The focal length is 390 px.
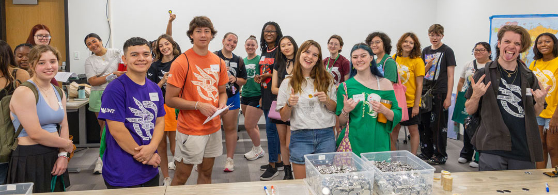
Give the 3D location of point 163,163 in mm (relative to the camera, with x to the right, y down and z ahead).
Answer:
(-1065, 608, 3636)

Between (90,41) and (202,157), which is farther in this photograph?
(90,41)

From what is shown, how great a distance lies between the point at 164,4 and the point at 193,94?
4.18 meters

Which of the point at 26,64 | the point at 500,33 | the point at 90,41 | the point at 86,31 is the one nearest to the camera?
the point at 500,33

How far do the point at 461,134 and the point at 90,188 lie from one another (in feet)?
15.7

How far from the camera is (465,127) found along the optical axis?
2559mm

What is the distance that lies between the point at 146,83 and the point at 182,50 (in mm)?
4507

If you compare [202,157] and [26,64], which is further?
[26,64]

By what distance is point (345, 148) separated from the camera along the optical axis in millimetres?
2446

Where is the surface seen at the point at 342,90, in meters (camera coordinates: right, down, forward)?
(0.40, -0.04, 2.51)

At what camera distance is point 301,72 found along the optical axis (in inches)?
104

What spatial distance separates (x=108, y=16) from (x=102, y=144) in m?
4.61

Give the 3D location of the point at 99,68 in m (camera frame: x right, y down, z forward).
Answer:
(-1.93, -0.31, 4.27)

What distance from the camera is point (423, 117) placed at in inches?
177

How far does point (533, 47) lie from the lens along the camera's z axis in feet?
12.2

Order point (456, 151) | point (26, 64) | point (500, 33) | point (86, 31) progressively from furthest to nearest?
1. point (86, 31)
2. point (456, 151)
3. point (26, 64)
4. point (500, 33)

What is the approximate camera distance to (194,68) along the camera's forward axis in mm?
2648

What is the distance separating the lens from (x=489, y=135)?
2.33 metres

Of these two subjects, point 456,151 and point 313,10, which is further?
point 313,10

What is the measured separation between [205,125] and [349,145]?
986 millimetres

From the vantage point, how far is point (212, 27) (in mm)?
2702

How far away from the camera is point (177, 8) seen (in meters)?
6.39

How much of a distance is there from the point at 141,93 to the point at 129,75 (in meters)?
0.11
